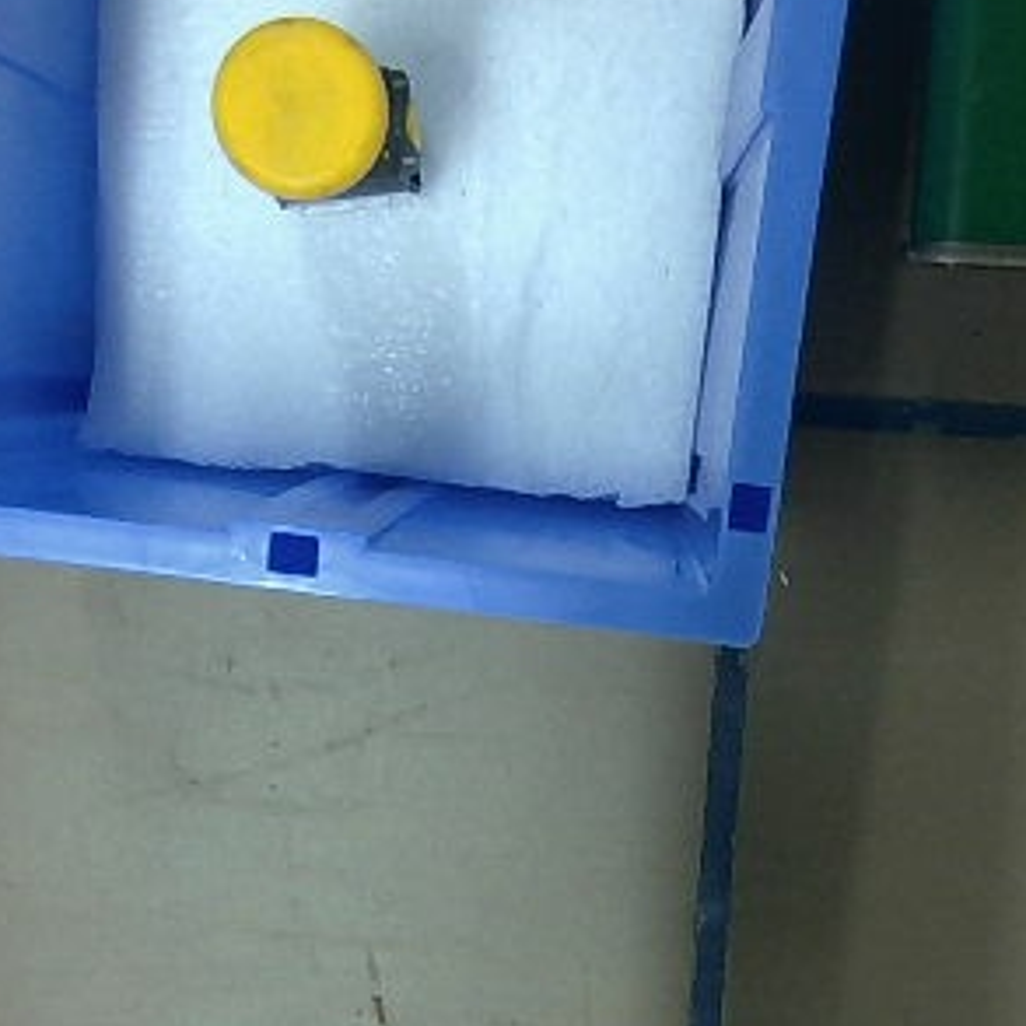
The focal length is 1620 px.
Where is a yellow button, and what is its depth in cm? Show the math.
Position in the image: (302, 110)
Edge pixels: (299, 19), (299, 201)
Span in pixels = 201 - 19 = 182 px
True span ~ 3.8 cm
Distance = focal length * true span / span in pixels = 1620 * 3.8 / 182 = 33.8 cm
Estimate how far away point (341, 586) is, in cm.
34.4
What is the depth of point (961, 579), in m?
0.486
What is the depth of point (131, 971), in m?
0.509
